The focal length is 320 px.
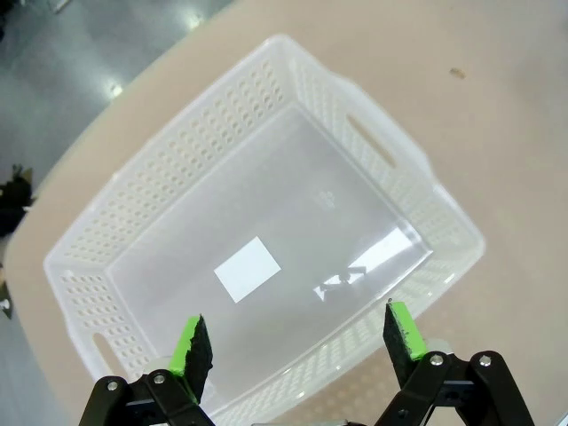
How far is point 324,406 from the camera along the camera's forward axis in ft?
0.796

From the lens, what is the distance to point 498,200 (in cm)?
24.0

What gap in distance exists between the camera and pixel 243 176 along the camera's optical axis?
0.285 meters

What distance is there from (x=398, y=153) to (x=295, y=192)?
0.104 meters

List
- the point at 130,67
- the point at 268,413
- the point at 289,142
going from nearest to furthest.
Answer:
the point at 268,413 < the point at 289,142 < the point at 130,67

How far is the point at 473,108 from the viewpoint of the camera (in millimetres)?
256

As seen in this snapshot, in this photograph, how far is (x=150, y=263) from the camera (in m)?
0.291

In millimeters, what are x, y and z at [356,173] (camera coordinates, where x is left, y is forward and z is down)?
(-62, 267, -37)

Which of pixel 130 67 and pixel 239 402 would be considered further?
pixel 130 67

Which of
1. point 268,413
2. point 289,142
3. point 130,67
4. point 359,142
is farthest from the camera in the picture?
point 130,67

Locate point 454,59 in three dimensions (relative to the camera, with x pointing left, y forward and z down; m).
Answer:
(-0.173, 0.265, -0.160)

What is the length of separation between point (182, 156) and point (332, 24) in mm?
207

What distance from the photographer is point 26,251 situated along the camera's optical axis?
0.331 m

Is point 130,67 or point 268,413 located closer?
point 268,413

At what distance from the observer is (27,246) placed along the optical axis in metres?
0.331

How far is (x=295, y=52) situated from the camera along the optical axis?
215 mm

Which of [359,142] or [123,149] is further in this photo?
[123,149]

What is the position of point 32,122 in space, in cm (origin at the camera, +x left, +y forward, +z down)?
(155.7, 149.6, -58.7)

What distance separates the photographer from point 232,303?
27.0 cm

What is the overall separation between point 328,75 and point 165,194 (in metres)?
0.176

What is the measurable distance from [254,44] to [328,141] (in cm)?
13.8

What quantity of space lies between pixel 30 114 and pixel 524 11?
91.69 inches

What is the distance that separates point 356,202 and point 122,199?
19.7cm
